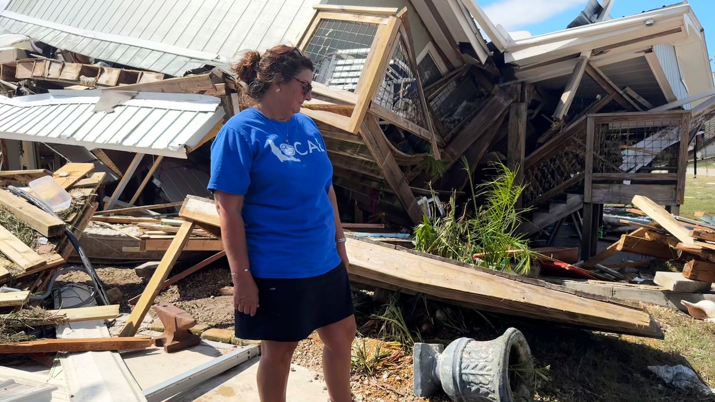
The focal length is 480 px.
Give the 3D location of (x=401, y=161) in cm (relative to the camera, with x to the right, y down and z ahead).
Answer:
(52, -47, 565)

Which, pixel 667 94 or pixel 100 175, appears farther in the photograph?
pixel 667 94

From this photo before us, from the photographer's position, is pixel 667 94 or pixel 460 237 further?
pixel 667 94

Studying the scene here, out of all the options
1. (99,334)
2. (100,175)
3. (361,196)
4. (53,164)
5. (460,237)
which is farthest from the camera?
(53,164)

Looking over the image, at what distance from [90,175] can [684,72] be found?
10.9 metres

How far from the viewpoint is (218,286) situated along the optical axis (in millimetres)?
4855

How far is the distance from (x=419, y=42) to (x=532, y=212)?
11.7 ft

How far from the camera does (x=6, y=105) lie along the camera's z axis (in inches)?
290

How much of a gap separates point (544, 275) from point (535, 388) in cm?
278

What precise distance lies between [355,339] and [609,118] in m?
5.71

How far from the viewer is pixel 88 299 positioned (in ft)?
12.9

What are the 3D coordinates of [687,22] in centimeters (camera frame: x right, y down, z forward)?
(385, -208, 557)

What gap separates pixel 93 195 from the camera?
15.8 ft

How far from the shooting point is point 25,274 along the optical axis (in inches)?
139

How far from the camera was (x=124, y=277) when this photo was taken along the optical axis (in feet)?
16.7

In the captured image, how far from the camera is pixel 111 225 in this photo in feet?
18.6

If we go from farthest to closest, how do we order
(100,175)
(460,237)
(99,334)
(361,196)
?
(361,196)
(100,175)
(460,237)
(99,334)

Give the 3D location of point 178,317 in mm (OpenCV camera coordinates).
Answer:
(-1185, 771, 3160)

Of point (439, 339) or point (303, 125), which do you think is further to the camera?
point (439, 339)

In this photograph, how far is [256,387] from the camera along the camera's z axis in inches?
111

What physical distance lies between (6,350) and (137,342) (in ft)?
2.15

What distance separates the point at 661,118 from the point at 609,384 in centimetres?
548

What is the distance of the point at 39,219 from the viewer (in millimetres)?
4074
